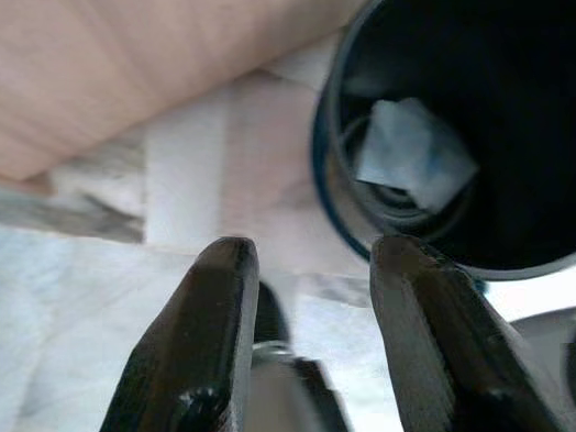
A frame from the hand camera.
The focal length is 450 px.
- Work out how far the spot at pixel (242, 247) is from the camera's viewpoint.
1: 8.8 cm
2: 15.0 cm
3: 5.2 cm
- 1: 8.8 cm
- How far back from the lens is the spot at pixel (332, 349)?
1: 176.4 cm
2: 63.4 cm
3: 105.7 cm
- 2: 63.4 cm
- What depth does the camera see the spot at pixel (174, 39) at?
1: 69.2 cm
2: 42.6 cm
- 2: 42.6 cm
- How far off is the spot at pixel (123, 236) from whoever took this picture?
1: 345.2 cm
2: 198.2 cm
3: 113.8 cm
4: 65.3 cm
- 4: 65.3 cm
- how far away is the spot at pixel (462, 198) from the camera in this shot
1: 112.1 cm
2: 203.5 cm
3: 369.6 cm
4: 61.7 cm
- 4: 61.7 cm
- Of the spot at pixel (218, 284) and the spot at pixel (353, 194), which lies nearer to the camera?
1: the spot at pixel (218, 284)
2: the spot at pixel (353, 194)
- 1: the spot at pixel (218, 284)
